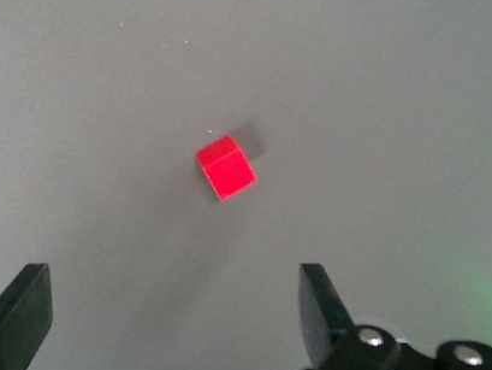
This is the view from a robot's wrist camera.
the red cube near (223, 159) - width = 37 millimeters
